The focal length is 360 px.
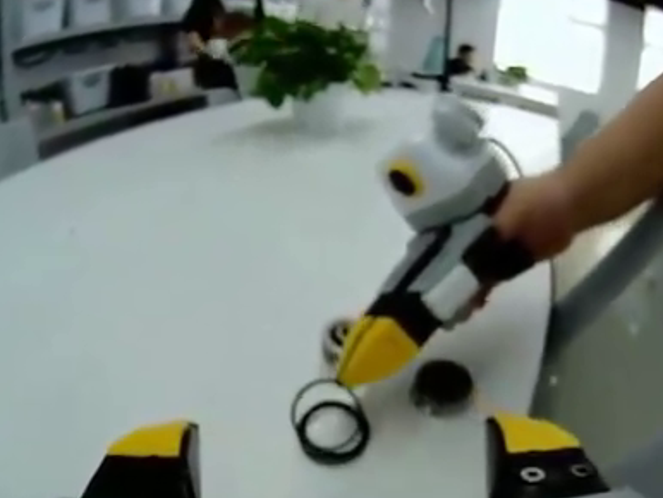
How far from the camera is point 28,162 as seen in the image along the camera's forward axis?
826mm

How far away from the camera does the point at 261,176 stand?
0.613 m

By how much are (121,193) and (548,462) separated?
2.185 ft

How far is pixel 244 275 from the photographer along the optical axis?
1.207ft

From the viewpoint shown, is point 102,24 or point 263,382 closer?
point 263,382

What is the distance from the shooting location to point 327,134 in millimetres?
870

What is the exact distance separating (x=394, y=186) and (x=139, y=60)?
2792mm

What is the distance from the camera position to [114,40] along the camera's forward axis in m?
1.934

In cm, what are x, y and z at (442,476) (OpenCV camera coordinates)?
(6.9, 14.2, 18.9)

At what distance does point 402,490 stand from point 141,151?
0.867m

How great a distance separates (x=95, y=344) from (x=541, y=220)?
1.234 feet

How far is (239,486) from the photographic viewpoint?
0.182m

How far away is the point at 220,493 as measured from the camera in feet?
0.578

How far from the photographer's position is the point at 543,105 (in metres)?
2.915

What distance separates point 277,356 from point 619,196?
0.294 metres

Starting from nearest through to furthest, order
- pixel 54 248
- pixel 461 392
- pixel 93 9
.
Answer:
1. pixel 461 392
2. pixel 54 248
3. pixel 93 9

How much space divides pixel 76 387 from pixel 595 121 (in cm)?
129.4

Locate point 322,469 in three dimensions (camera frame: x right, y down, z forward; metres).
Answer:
(-0.006, 0.136, 0.196)

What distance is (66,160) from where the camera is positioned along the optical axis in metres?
0.783

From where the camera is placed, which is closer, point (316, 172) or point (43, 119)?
point (316, 172)

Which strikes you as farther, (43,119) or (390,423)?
(43,119)

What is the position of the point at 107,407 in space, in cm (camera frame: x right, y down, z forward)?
(-16.8, 11.8, 21.8)

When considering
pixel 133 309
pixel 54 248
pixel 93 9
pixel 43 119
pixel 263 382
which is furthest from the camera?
pixel 43 119
